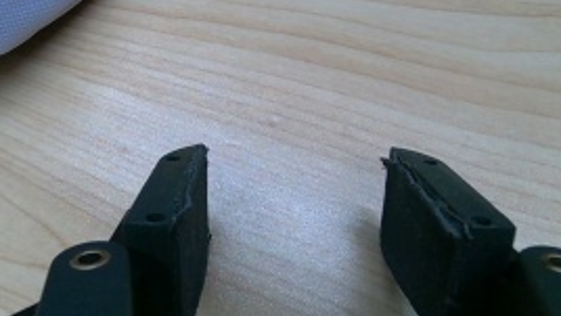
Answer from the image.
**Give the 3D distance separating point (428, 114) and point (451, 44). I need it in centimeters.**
2.9 cm.

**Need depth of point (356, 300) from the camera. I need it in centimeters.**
10.2 cm.

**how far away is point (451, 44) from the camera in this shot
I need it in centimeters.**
14.4 cm.

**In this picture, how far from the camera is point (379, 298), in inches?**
4.0 in.

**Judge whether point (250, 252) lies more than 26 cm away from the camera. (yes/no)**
No.

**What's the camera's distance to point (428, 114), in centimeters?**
13.0 cm.

